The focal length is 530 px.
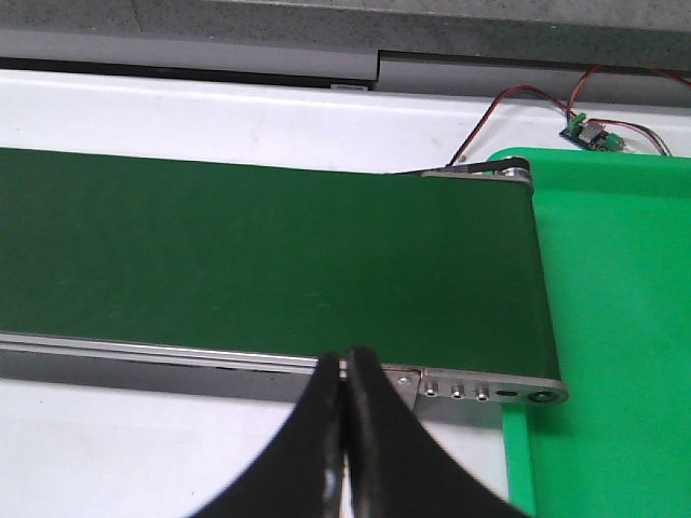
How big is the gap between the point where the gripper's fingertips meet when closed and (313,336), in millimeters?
197

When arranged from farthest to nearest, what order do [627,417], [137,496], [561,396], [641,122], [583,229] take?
[641,122], [583,229], [627,417], [137,496], [561,396]

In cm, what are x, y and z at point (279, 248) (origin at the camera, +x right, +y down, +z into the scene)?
(-4.1, 0.1, 34.9)

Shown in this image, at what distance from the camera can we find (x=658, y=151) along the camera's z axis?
0.50 metres

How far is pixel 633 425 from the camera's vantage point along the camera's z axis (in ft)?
1.12

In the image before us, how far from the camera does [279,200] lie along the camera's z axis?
1.224 ft

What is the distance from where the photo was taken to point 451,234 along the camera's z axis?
0.36 metres

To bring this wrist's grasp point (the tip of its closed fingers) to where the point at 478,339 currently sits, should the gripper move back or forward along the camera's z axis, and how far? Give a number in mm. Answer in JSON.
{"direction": "forward", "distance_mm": 192}

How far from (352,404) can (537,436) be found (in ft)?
0.96

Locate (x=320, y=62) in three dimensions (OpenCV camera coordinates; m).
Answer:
(-0.022, -0.187, 0.542)

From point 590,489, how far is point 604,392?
0.07m

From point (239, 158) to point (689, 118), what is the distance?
441mm

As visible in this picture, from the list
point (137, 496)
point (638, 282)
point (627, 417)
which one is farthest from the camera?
point (638, 282)

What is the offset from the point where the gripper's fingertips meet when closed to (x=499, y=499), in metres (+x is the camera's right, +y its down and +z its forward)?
(0.016, -0.002, -0.053)

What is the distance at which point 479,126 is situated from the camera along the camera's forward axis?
0.49 meters

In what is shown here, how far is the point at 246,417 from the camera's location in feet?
1.15

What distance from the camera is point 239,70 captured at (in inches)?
22.13

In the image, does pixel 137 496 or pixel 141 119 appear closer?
pixel 137 496

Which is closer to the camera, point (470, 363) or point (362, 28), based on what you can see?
point (470, 363)

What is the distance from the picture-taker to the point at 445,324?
31.5 centimetres

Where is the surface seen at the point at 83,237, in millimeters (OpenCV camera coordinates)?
(-170, -6, 352)

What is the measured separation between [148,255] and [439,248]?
189 mm

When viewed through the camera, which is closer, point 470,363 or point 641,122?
point 470,363

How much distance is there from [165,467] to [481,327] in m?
0.21

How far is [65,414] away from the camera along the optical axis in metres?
0.35

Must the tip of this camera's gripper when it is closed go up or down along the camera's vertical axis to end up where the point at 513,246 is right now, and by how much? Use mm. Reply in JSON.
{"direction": "up", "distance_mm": 32}

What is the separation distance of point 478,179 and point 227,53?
306 millimetres
